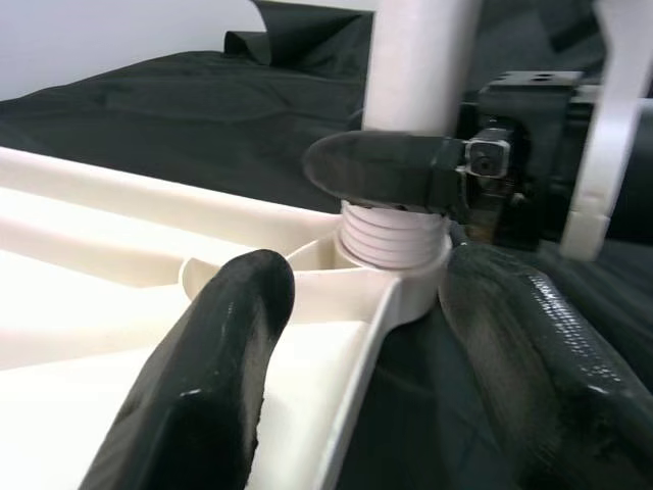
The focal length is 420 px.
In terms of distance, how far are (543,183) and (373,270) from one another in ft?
0.261

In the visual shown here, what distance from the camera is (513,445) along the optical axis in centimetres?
6.6

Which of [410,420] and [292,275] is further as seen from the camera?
[410,420]

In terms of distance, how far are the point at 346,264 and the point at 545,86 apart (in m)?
0.112

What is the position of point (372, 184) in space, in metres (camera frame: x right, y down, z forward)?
(0.016, -0.024, 0.156)

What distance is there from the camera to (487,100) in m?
0.136

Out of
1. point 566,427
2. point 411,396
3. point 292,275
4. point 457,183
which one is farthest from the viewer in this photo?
point 411,396

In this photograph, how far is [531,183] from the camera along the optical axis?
0.443 feet

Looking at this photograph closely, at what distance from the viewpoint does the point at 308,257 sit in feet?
0.670

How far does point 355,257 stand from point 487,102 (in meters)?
0.089

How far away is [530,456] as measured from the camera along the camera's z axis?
64 mm

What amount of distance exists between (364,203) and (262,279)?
0.095 meters

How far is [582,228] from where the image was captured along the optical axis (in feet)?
0.427

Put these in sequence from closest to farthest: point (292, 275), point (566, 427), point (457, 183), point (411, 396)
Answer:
point (566, 427)
point (292, 275)
point (457, 183)
point (411, 396)

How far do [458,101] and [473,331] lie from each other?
107 mm

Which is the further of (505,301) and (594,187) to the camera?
(594,187)

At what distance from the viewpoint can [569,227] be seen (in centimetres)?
13.2

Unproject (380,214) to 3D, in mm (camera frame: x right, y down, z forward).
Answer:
(21, -14, 179)

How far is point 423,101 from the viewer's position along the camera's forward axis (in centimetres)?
15.2

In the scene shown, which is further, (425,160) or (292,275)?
(425,160)

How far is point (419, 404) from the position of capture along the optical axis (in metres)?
0.189

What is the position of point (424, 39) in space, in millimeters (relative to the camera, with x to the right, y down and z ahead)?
(33, -73, 146)

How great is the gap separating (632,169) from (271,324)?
4.46 inches
